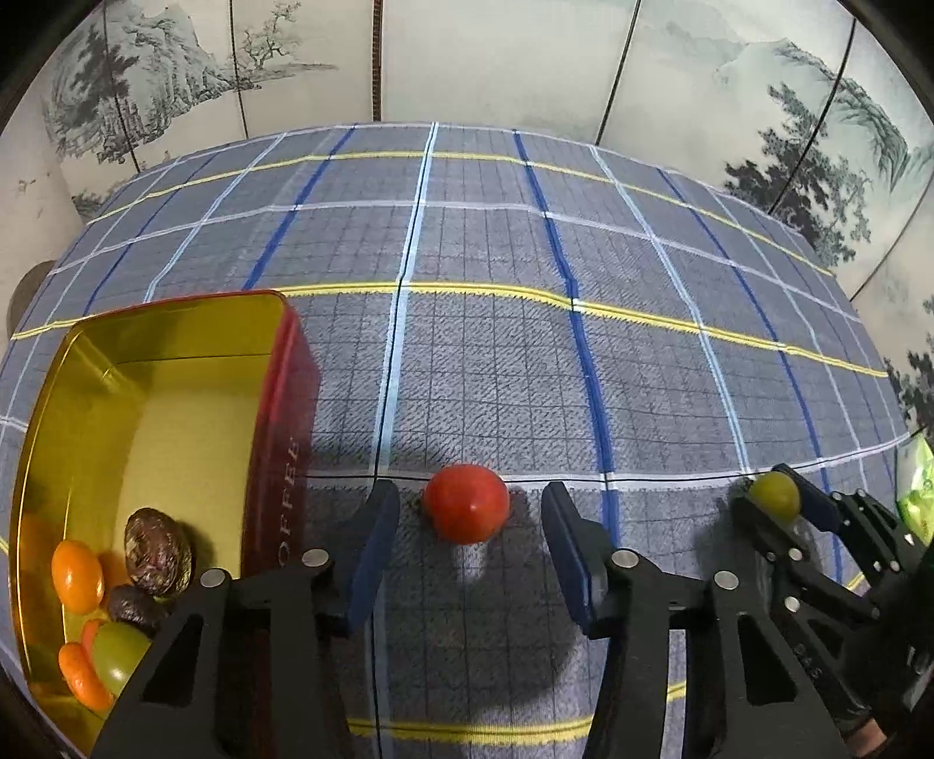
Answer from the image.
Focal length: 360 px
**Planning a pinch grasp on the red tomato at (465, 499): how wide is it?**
3.0 cm

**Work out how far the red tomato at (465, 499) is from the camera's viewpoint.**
12.0 cm

